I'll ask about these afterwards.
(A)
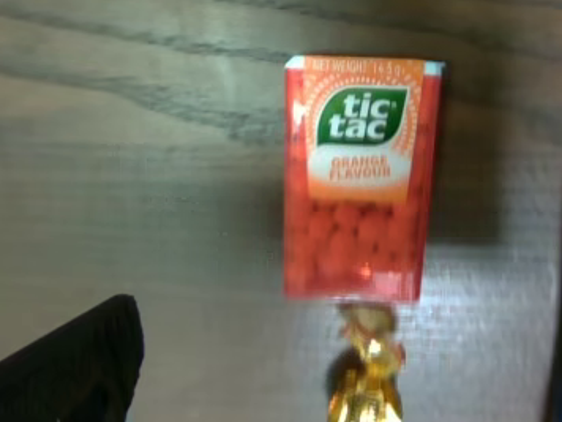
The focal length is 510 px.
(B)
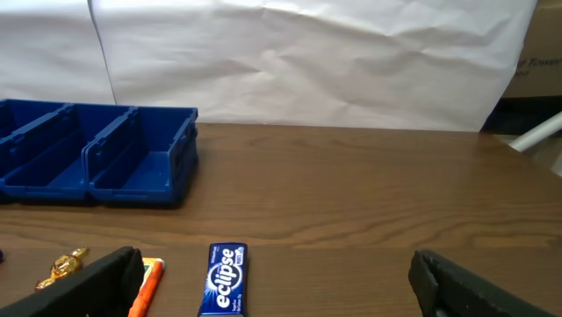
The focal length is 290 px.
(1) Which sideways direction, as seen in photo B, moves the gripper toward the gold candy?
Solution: left
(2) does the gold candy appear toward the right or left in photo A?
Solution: right
